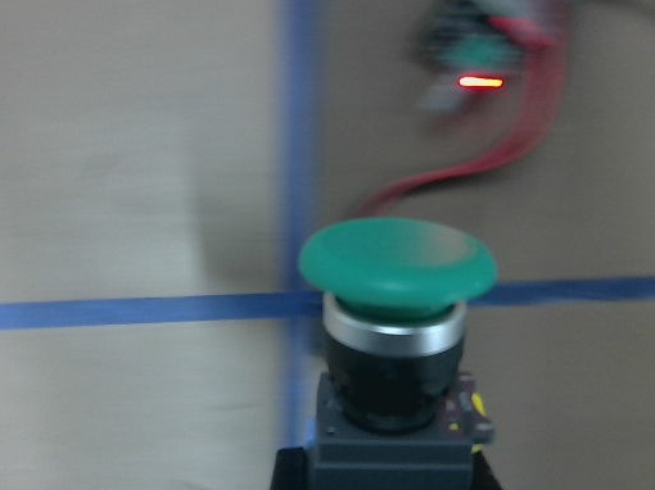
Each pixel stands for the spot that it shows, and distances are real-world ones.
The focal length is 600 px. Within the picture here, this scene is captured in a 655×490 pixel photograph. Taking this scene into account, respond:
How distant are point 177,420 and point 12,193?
9.9cm

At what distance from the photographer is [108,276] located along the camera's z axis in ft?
0.690

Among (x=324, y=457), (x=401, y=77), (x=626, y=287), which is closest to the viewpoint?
(x=324, y=457)

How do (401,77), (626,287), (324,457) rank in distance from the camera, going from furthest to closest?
(626,287), (401,77), (324,457)

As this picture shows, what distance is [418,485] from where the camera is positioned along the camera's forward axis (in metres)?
0.122

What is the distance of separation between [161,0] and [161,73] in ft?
0.072

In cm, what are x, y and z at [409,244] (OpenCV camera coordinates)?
(1.8, 0.0, 13.5)

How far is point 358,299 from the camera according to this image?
121 millimetres

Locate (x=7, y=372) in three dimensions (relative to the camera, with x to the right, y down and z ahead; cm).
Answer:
(-11.6, 4.6, 21.4)

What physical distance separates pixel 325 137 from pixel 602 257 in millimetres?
112

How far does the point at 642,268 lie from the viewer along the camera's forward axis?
22.3cm

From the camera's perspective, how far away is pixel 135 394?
21.8cm

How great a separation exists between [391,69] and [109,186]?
0.102m

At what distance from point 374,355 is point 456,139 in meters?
0.110

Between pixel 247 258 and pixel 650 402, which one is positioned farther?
pixel 650 402

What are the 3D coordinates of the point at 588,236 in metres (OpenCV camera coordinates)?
(0.096, -0.003, 0.218)

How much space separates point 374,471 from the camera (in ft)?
0.399

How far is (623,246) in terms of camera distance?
8.68 inches

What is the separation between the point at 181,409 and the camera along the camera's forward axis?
22.0 centimetres

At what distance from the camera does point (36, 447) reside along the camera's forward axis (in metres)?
0.220

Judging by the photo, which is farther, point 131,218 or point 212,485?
point 212,485

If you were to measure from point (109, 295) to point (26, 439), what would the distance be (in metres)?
0.065

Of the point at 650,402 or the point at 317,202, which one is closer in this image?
the point at 317,202
